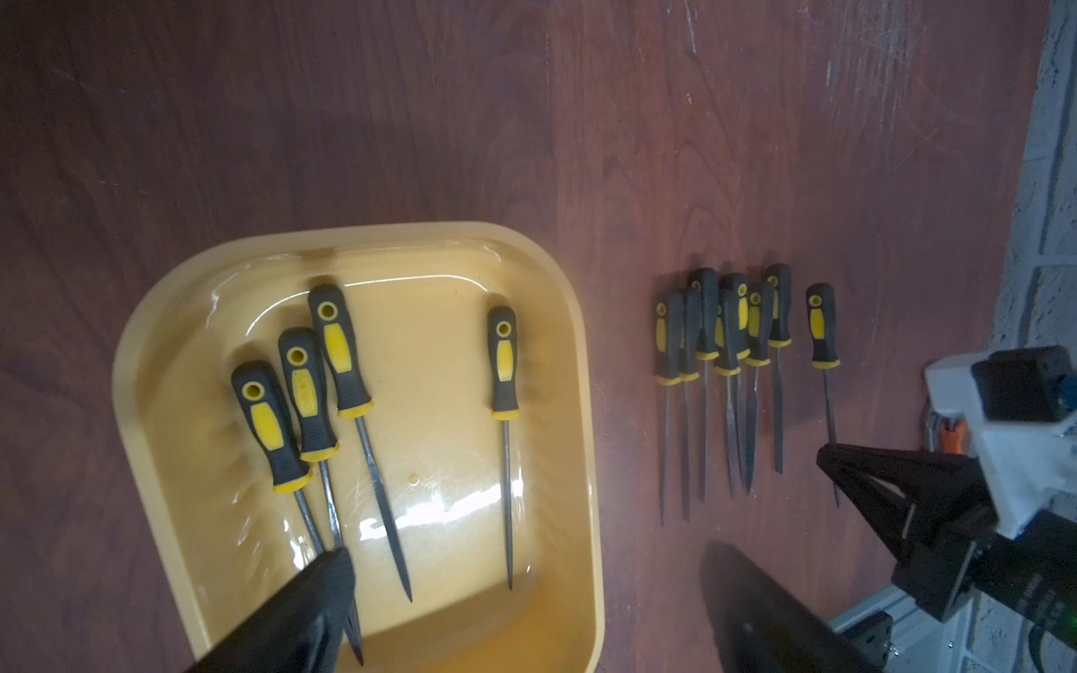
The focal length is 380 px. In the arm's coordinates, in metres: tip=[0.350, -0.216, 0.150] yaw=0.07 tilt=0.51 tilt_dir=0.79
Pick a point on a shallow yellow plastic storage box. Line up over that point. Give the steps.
Shallow yellow plastic storage box: at (424, 279)
Spot straight below the gripper: (442, 405)
Error right in the picture ≈ -0.007 m
Error up in the picture ≈ 0.068 m
Picture right, in the arm's axes = (cos(yaw), sin(yaw)) = (cos(0.07), sin(0.07)) = (0.998, 0.070)
Picture up, in the arm's axes = (-sin(yaw), cos(yaw)) = (-0.070, 0.998)
Move = error right × picture right + error up × picture up = -0.007 × (0.998, 0.070) + 0.068 × (-0.070, 0.998) = (-0.012, 0.067) m
New position = tip + move = (0.350, -0.216) + (-0.012, 0.067) = (0.338, -0.149) m
Distance to move = √((-0.012)² + 0.067²) = 0.068 m
Lined up already (within 0.02 m)? 0.068 ≥ 0.02, so no
